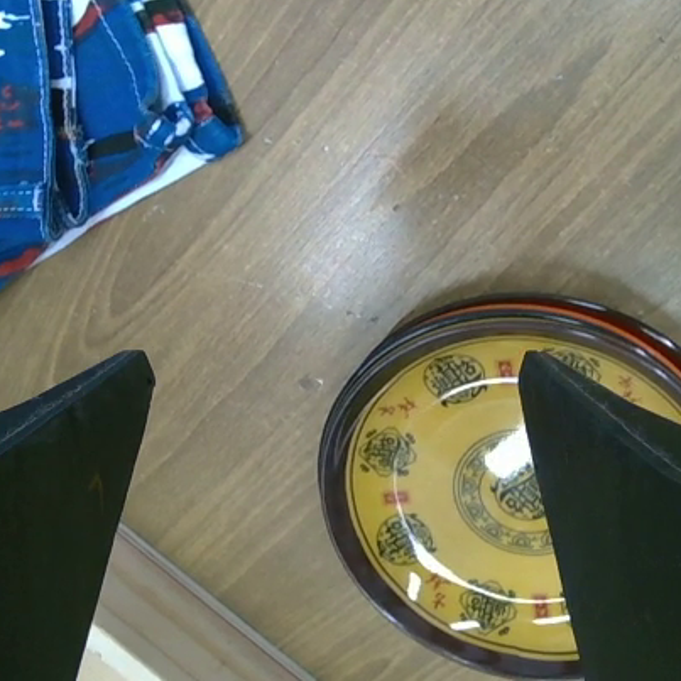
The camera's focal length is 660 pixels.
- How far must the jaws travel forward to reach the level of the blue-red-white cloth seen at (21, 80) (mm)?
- Approx. 142 mm.
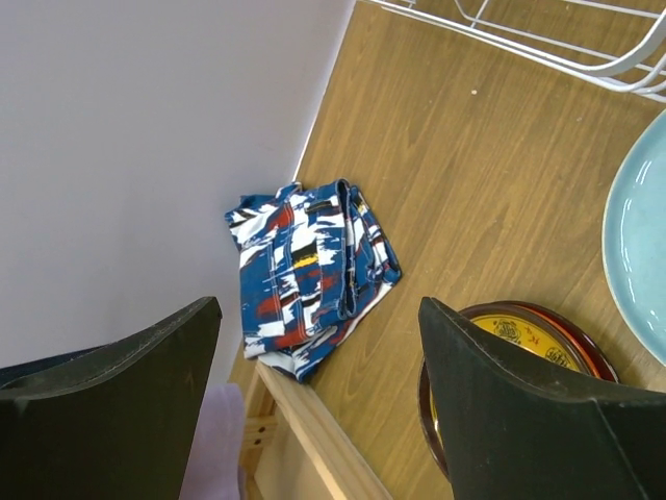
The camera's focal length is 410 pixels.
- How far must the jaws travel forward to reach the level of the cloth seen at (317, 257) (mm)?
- Approx. 252 mm.
